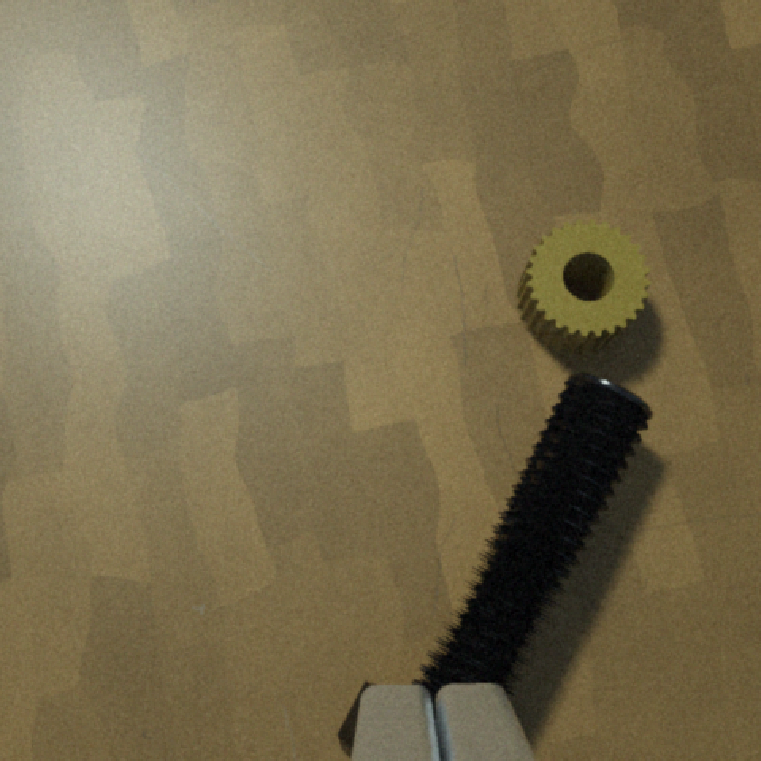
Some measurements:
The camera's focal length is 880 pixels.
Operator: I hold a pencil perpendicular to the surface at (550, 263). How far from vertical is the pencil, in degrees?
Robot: approximately 0 deg
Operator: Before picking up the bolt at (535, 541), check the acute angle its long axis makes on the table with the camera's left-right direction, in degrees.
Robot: approximately 62 deg
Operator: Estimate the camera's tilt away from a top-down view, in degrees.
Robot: approximately 12 deg
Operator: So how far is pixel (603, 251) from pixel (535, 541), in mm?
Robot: approximately 66mm
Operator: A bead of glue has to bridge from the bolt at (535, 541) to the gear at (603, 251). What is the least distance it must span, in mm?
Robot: approximately 8mm
